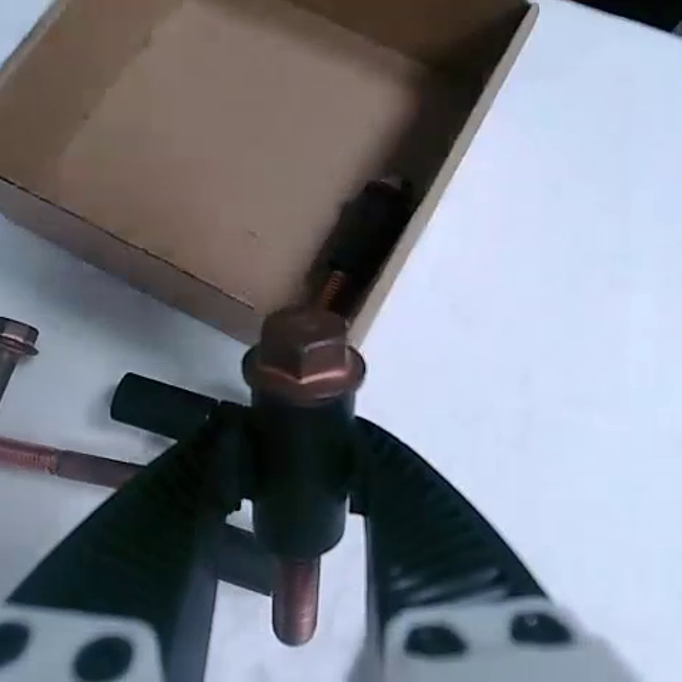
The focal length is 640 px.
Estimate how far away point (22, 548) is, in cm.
22.0
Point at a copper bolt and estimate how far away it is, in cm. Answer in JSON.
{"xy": [297, 578], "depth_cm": 14.2}
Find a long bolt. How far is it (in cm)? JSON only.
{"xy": [14, 338], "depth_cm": 22.5}
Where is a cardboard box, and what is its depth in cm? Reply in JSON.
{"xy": [186, 140], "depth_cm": 27.3}
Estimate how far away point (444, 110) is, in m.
0.284
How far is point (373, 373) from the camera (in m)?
0.246
